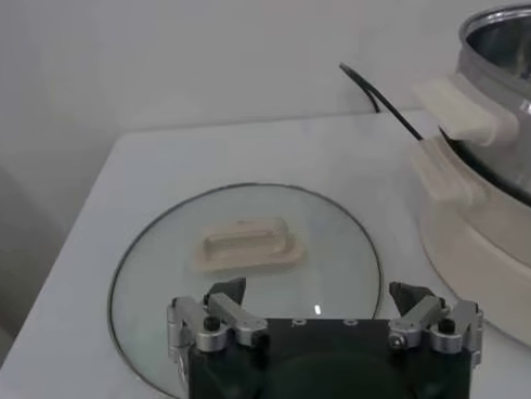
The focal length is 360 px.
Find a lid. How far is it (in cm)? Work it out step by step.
Location: (268, 233)
Endpoints: (110, 328), (360, 225)
Size in the image = sqrt((360 - 110)^2 + (328 - 225)^2) = 270 px
Real size ≈ 27.8 cm
Depth = focal length * real size / size in the image = 360 * 27.8 / 270 = 37.1 cm
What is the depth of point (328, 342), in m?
0.147
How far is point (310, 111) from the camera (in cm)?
61.2
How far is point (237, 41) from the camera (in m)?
0.529
